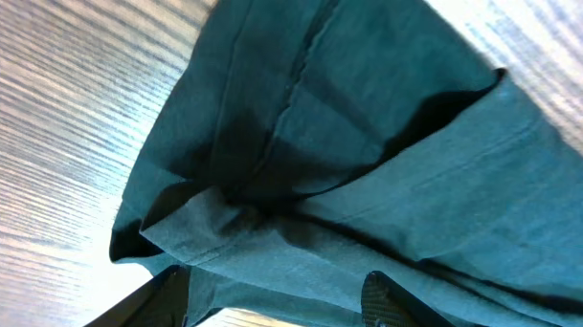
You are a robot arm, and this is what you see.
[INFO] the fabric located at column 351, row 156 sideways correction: 3.4 centimeters right.
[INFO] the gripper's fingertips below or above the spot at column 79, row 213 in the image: Below.
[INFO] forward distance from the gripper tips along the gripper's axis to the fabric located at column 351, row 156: 5.6 centimeters.
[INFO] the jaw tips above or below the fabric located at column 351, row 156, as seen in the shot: Below.
